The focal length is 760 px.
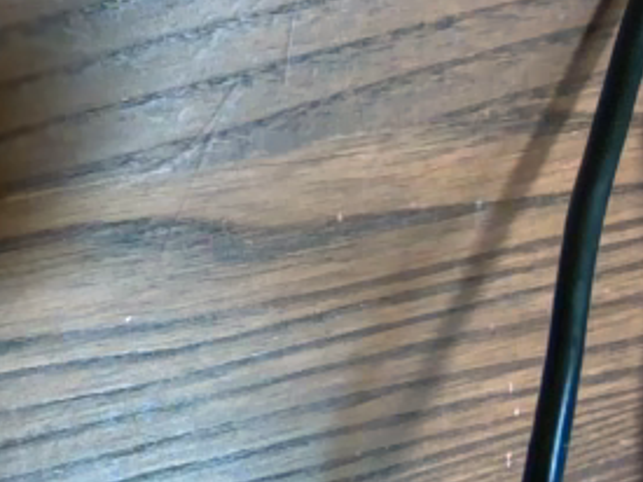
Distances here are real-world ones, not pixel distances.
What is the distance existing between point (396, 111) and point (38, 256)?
2.19 inches

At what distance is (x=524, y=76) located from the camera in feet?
0.403

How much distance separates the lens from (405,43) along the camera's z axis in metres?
0.113

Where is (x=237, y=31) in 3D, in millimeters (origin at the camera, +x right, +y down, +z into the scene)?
(-12, -28, 103)

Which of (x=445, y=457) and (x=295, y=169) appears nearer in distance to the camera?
(x=295, y=169)

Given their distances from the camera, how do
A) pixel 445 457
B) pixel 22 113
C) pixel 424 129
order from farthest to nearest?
pixel 445 457, pixel 424 129, pixel 22 113

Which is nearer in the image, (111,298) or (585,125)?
(111,298)

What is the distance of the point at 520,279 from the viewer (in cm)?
13.3

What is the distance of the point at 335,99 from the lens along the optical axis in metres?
0.111

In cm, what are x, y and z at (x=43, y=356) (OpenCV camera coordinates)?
(-4.0, 1.6, 10.3)

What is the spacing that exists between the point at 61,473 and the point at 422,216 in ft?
0.223

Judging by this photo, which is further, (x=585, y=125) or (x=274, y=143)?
(x=585, y=125)

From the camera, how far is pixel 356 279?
12.1cm

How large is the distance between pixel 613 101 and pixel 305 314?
59 mm

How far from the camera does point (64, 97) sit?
0.313 ft

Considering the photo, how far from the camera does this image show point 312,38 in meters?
0.107

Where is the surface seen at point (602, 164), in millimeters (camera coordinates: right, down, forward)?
(44, -12, 129)

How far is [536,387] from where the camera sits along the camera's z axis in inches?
5.58

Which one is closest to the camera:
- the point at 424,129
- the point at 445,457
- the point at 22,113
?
the point at 22,113

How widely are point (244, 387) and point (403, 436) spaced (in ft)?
0.105

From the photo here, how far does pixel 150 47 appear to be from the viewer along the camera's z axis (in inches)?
3.88

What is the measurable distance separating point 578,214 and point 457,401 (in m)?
0.037

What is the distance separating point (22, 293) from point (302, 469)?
56 millimetres
